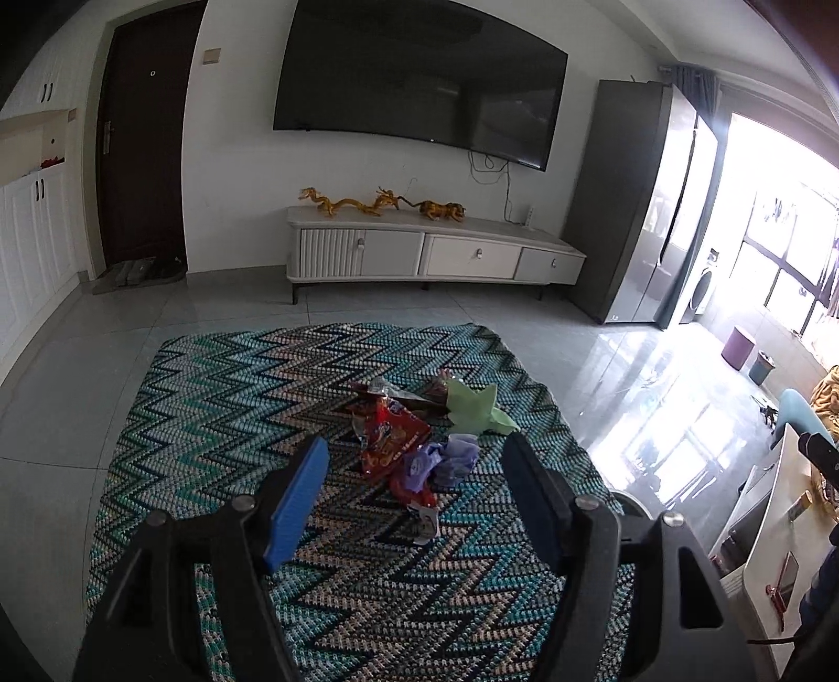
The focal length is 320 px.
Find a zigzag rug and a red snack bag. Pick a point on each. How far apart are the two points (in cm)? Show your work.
Zigzag rug: at (368, 605), depth ≈ 20.3 cm
Red snack bag: at (394, 432), depth ≈ 32.8 cm
Offset in the image plane ≈ 12.6 cm
Depth offset = 32.8 − 20.3 = 12.5 cm
Total distance = √(offset in the image plane² + depth offset²) = √(12.6² + 12.5²) = 17.7 cm
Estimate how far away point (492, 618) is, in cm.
20.1
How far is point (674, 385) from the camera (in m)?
1.491
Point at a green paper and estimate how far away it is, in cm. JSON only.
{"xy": [473, 413], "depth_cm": 36.0}
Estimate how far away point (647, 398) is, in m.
1.332
